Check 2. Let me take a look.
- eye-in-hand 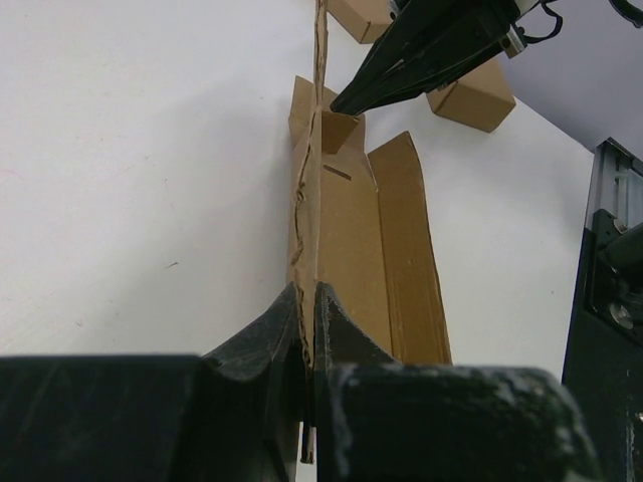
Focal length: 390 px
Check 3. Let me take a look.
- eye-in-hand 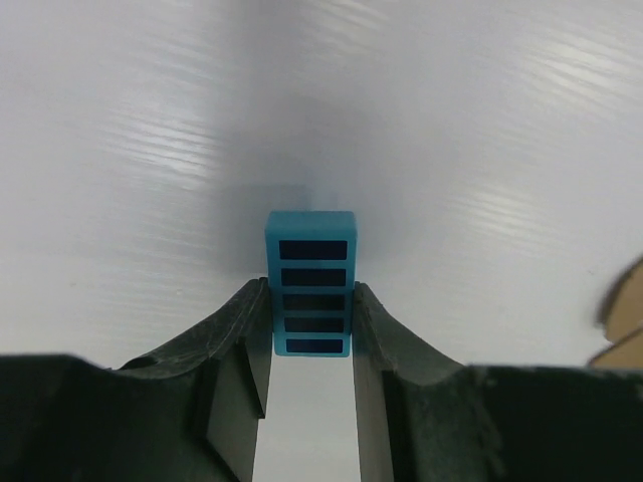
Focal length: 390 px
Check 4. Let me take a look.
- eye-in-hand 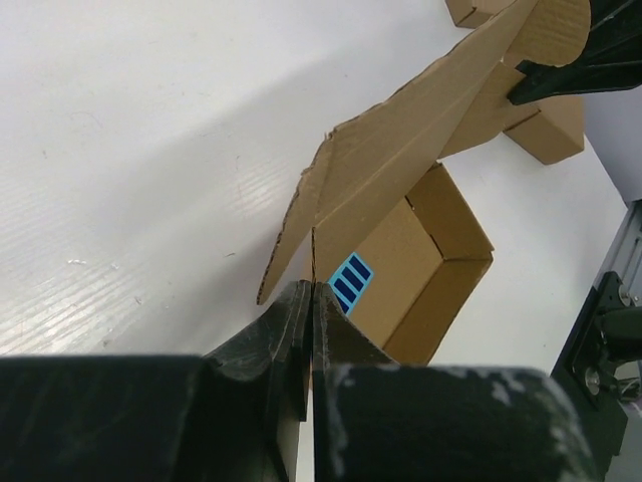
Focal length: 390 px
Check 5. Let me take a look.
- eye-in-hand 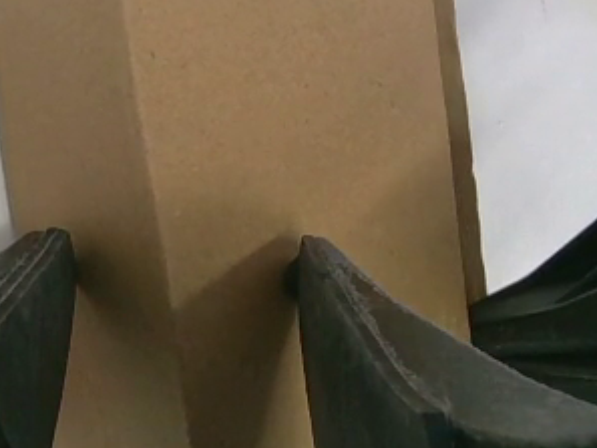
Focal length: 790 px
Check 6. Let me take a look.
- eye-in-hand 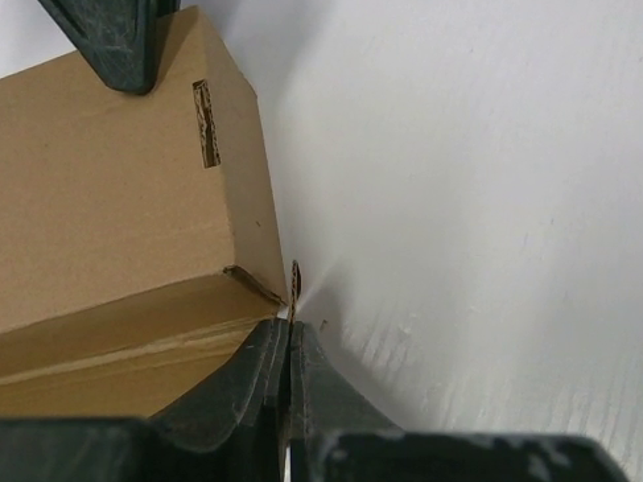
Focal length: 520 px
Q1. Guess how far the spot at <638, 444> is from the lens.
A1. 14.5 centimetres

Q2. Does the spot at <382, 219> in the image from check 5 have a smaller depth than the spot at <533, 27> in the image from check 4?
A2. yes

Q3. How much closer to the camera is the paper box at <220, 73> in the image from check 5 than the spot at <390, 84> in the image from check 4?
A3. 25.9 centimetres

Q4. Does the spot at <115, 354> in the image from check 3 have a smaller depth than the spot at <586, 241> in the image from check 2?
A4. yes

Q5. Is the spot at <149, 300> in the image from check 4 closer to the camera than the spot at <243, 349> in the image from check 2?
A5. no

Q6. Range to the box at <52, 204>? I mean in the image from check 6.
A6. 15.6 centimetres

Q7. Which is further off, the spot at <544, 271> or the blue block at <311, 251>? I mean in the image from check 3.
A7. the spot at <544, 271>

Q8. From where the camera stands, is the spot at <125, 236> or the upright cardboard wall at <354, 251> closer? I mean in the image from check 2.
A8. the spot at <125, 236>

